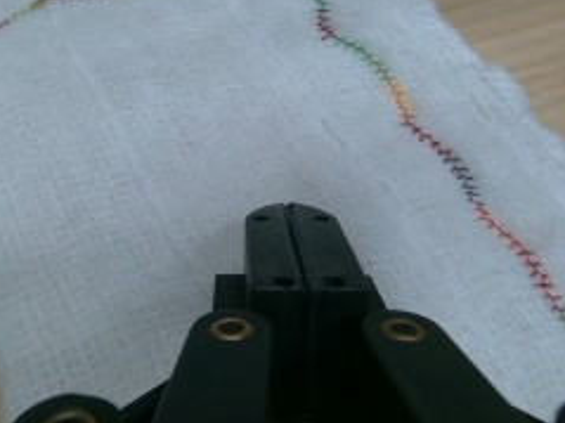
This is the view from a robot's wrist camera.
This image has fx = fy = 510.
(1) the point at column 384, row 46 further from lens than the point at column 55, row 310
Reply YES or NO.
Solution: YES.
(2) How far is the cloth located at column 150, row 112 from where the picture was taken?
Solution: 0.135 meters.
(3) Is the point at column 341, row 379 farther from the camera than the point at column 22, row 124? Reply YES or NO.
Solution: NO.
